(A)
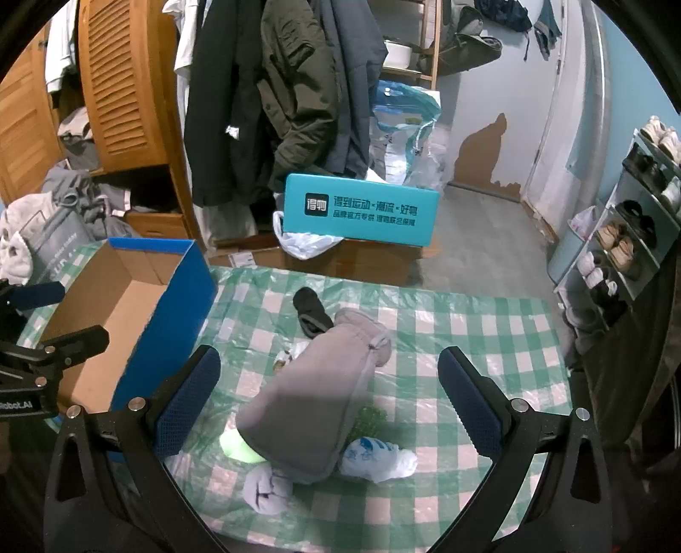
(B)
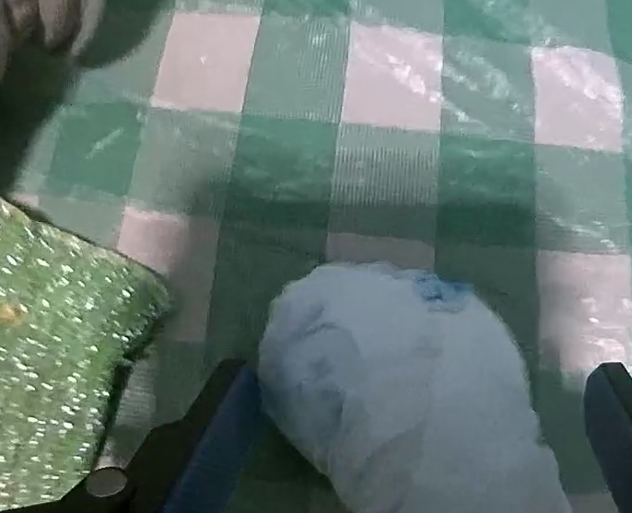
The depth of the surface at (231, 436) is four inches.
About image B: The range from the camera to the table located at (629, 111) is six inches.
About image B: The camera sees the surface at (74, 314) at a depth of six inches.
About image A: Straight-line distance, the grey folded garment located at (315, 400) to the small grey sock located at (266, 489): five inches.
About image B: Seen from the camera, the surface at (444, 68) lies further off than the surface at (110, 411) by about one inch.
